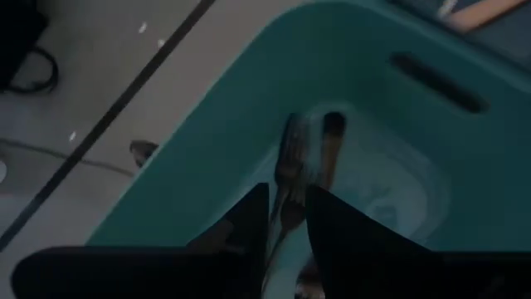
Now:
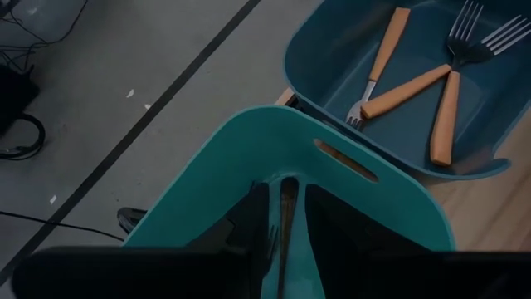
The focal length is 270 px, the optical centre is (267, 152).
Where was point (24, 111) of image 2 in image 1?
[36, 43]
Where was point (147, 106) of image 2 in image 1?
[161, 42]
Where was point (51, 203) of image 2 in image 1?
[71, 139]
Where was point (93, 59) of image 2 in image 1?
out of view
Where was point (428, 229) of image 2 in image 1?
out of view
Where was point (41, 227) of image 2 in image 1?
[62, 164]
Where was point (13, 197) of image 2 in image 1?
[35, 131]
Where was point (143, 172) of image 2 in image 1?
[159, 112]
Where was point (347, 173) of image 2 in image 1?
[427, 103]
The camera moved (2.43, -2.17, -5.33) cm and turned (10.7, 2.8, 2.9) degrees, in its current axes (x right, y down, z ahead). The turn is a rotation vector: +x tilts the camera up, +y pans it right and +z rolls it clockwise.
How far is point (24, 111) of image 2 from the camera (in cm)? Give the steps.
Same point in image 1: (36, 43)
Lens distortion: small
Corrected for the turn = (36, 43) rotated by (-10.7, -2.8, -2.9) degrees = (21, 106)
Shift in y = 106 - 111 = -5 px, too small to triangulate
Depth by eye ≈ 176.3 cm
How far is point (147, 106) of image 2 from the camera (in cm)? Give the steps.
Same point in image 1: (161, 42)
Lens distortion: small
Corrected for the turn = (161, 42) rotated by (-10.7, -2.8, -2.9) degrees = (148, 101)
Shift in y = 101 - 106 = -5 px, too small to triangulate
Depth by eye ≈ 152.6 cm
